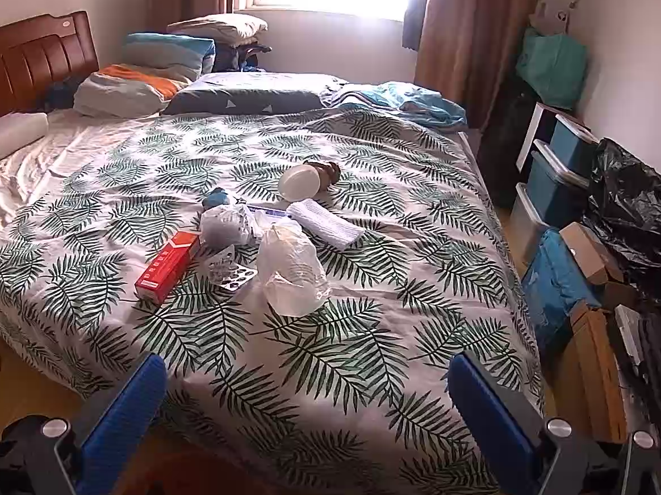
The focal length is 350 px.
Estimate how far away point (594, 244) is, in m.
0.943
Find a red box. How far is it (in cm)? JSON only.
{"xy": [168, 267], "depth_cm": 49.2}
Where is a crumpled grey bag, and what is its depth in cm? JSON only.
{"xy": [226, 223], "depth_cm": 54.8}
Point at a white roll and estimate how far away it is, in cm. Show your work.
Position in the image: (326, 221)
Edges: (290, 206), (355, 242)
Apparent span = √((355 − 290)² + (242 − 206)²) = 74 px
Physical span ≈ 13.4 cm
Distance = focal length × physical span / apparent span = 350 × 13.4 / 74 = 63.4 cm
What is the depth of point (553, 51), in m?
1.229
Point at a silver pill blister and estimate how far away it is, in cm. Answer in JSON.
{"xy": [238, 275], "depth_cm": 52.3}
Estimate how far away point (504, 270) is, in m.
0.591
